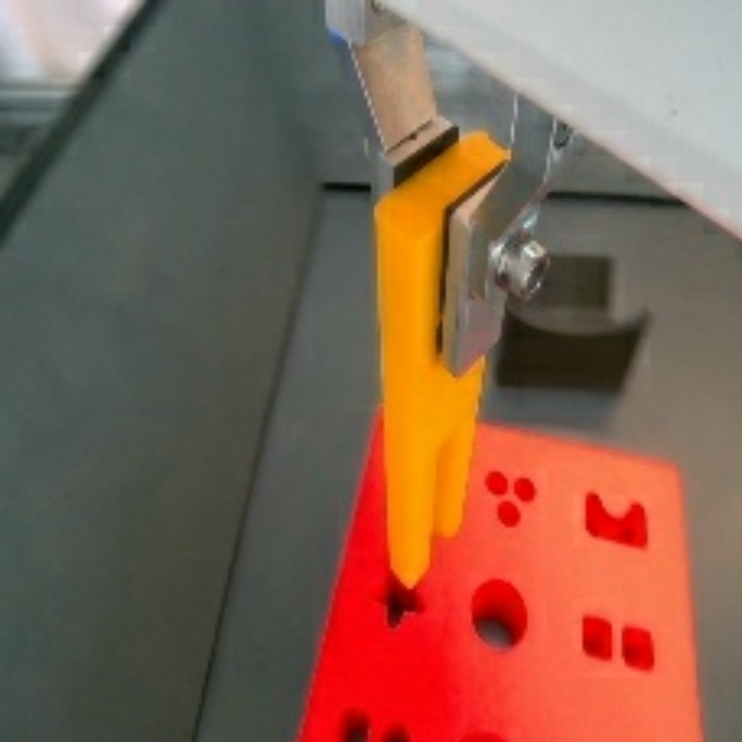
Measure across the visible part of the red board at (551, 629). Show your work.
Real size: about 23.2 cm
Edge pixels: (327, 629), (691, 629)
Size in pixels = 691 - 327 = 364 px
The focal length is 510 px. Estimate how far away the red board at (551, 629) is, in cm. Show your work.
Depth = focal length * real size / size in pixels = 510 * 23.2 / 364 = 32.5 cm
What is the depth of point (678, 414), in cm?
46.1
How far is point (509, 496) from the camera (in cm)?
36.8
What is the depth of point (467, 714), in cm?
30.2
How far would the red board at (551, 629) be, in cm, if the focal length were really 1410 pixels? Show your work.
Depth = focal length * real size / size in pixels = 1410 * 23.2 / 364 = 89.9 cm
